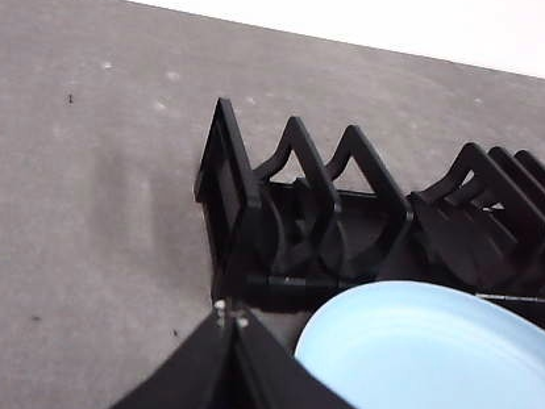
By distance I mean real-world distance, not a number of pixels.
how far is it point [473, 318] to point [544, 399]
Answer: They're about 57 millimeters apart.
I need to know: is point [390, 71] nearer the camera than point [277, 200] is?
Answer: No
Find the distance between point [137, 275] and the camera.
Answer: That's 349 millimeters.
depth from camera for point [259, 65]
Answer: 666 millimeters from the camera.
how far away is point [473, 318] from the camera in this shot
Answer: Looks like 381 millimeters.
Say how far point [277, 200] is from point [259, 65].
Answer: Estimated: 290 millimeters.
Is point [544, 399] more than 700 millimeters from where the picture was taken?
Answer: No
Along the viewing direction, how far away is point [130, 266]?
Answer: Depth: 353 millimeters.
